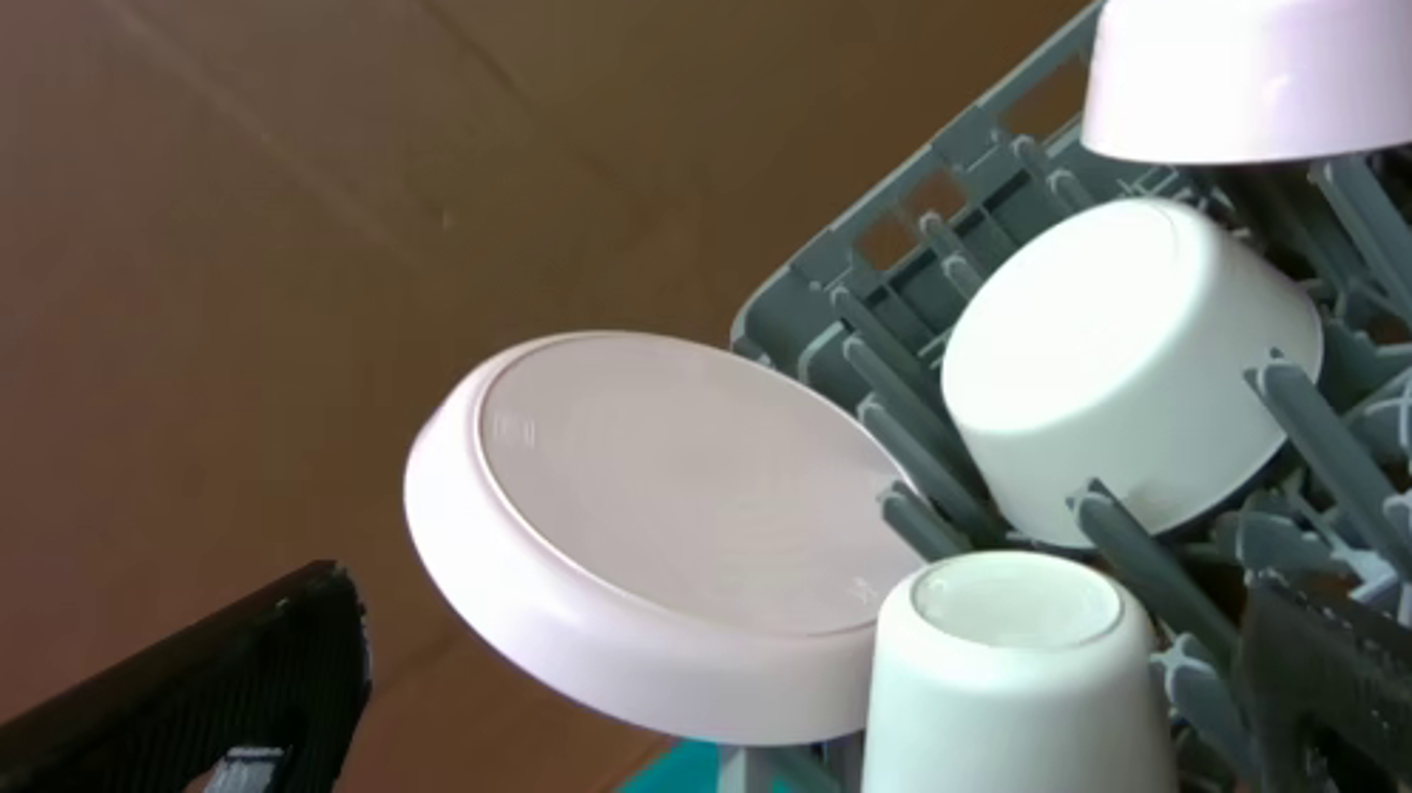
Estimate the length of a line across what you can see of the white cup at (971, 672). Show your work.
Real size ≈ 5.4 cm
Edge pixels: (873, 672), (1149, 672)
Size in the image = 1149 - 873 = 276 px
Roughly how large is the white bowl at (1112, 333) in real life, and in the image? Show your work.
Real size ≈ 10.4 cm
Edge pixels: (997, 501), (1248, 249)
Size in the image = √((1248 - 997)² + (501 - 249)²) = 356 px
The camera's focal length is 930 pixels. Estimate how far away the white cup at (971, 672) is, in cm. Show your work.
Distance from the camera = focal length × real size / size in the image = 930 × 5.4 / 276 = 18.2 cm
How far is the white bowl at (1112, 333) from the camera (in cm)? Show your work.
Distance from the camera = focal length × real size / size in the image = 930 × 10.4 / 356 = 27.2 cm
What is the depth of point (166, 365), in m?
0.654
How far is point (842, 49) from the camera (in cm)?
57.9
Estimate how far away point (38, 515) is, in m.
0.702
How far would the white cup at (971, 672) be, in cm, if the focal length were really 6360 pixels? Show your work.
Distance from the camera = focal length × real size / size in the image = 6360 × 5.4 / 276 = 124.4 cm
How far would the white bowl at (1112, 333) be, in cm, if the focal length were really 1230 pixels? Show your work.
Distance from the camera = focal length × real size / size in the image = 1230 × 10.4 / 356 = 35.9 cm
